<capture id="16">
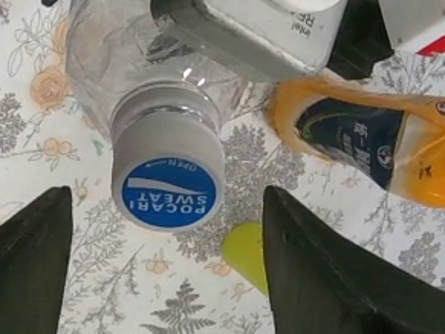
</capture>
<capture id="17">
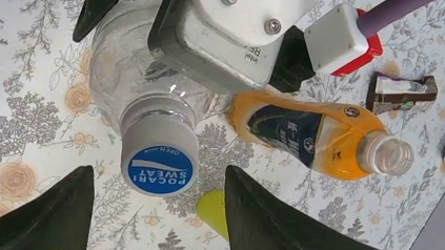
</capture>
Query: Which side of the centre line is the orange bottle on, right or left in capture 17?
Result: Right
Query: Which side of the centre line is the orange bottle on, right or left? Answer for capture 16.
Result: Right
